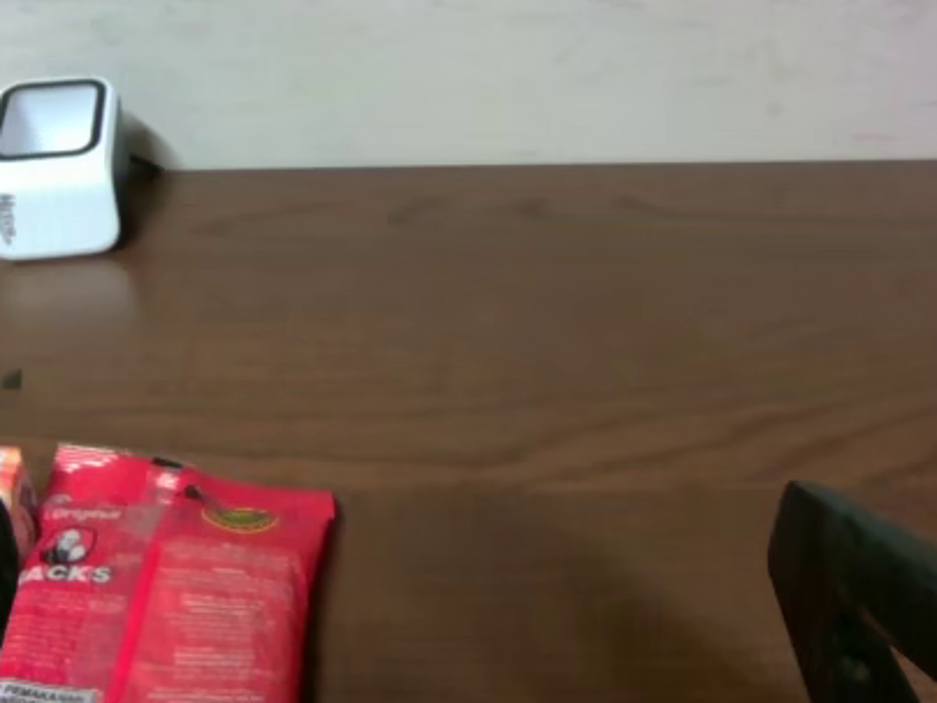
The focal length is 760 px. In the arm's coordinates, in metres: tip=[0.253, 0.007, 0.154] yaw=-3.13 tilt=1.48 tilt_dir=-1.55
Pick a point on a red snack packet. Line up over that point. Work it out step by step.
Red snack packet: at (175, 574)
Going straight down, the gripper lands: below the image
Gap right in the image ≈ -0.073 m
Gap up in the image ≈ 0.098 m
Image right, in the arm's axes = (cos(yaw), sin(yaw)) = (cos(-3.13), sin(-3.13)) = (-1.000, -0.012)
Image up, in the arm's axes = (-sin(yaw), cos(yaw)) = (0.012, -1.000)
Move = gap right × image right + gap up × image up = -0.073 × (-1.000, -0.012) + 0.098 × (0.012, -1.000) = (0.074, -0.097) m
Goal = tip + move = (0.253, 0.007) + (0.074, -0.097) = (0.327, -0.090) m
Distance to move = √(0.074² + (-0.097)²) = 0.122 m
Already lined up (within 0.02 m)? 0.122 ≥ 0.02, so no
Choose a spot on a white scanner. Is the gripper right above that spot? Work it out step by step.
White scanner: at (52, 165)
Going straight down, the gripper lands: below the image
Gap right in the image ≈ -0.217 m
Gap up in the image ≈ 0.383 m
Image right, in the arm's axes = (cos(yaw), sin(yaw)) = (cos(-3.13), sin(-3.13)) = (-1.000, -0.012)
Image up, in the arm's axes = (-sin(yaw), cos(yaw)) = (0.012, -1.000)
Move = gap right × image right + gap up × image up = -0.217 × (-1.000, -0.012) + 0.383 × (0.012, -1.000) = (0.222, -0.380) m
Goal = tip + move = (0.253, 0.007) + (0.222, -0.380) = (0.475, -0.373) m
Distance to move = √(0.222² + (-0.380)²) = 0.440 m
Lined up (within 0.02 m)? 0.440 ≥ 0.02, so no
